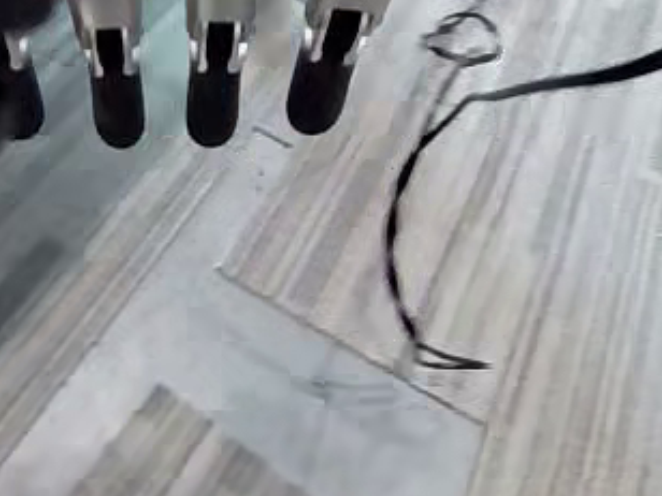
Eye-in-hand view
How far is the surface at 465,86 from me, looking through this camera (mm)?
918mm
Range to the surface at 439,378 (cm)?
66cm
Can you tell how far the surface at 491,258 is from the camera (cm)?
76cm
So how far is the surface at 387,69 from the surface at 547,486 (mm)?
533mm
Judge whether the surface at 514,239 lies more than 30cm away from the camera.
yep
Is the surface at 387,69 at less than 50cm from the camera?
nope
